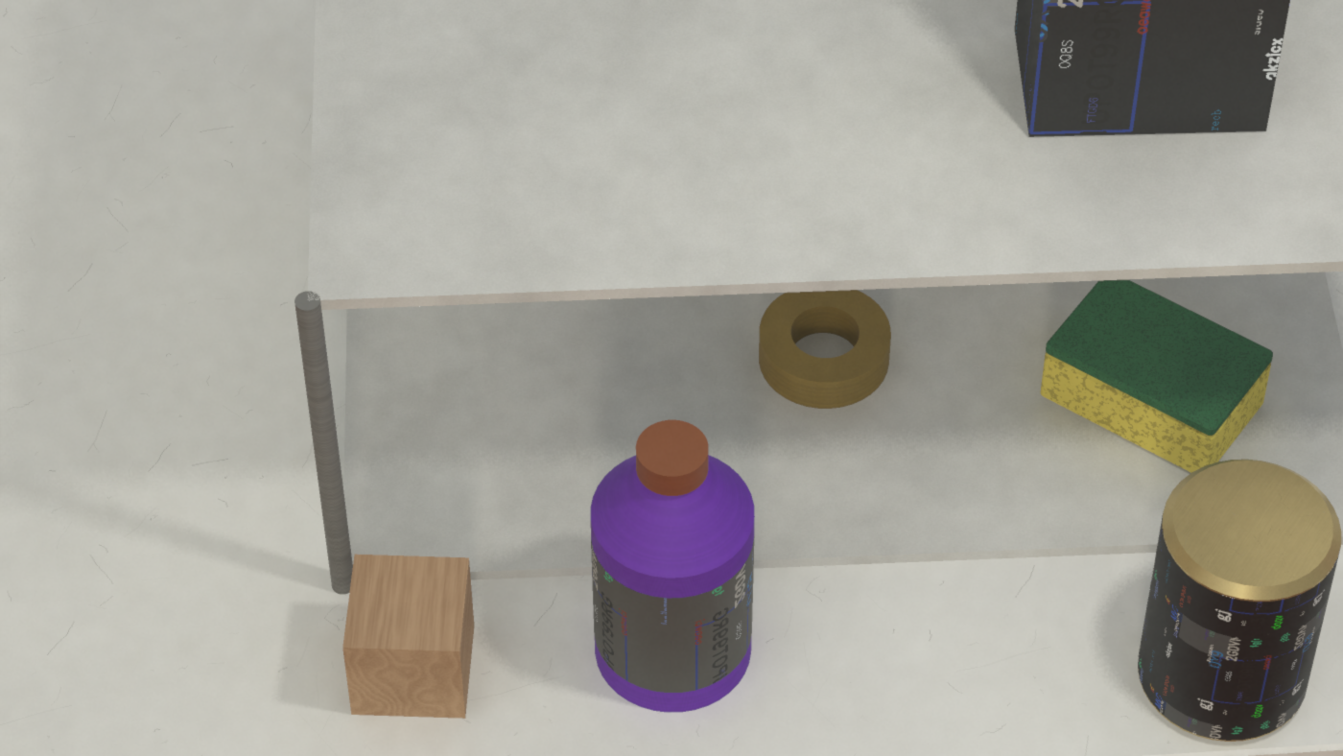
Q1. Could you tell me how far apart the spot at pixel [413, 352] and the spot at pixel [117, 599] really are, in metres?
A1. 0.19

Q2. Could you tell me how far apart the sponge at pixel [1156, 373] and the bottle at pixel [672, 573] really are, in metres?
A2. 0.27

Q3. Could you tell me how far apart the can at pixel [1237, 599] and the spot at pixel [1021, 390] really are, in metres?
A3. 0.23

